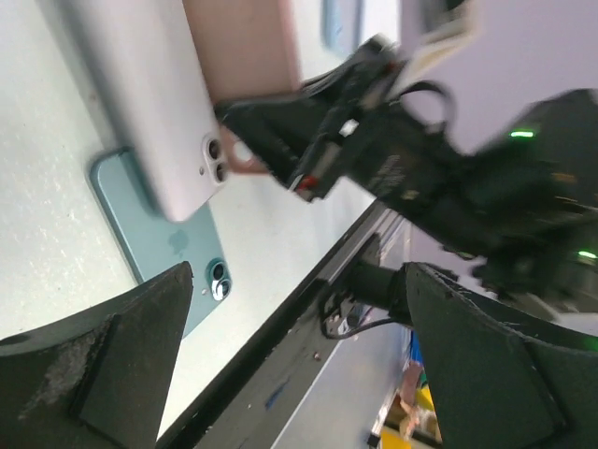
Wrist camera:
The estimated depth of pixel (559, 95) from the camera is 16.9cm.
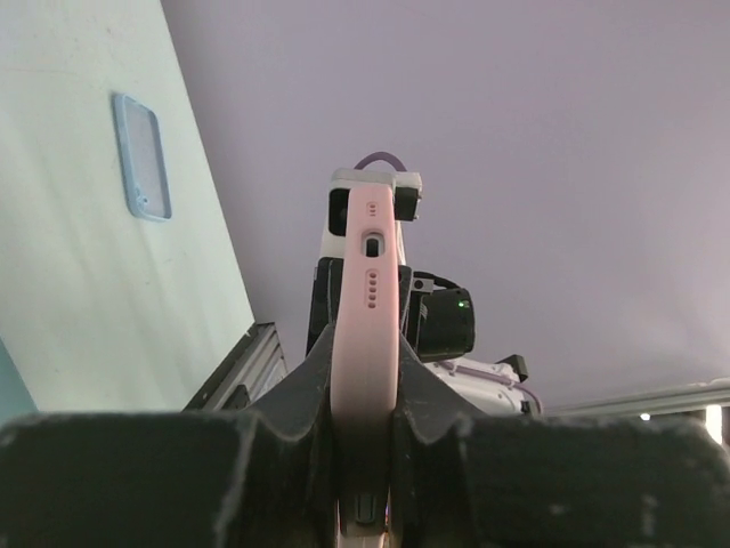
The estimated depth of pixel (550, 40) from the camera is 72.8cm.
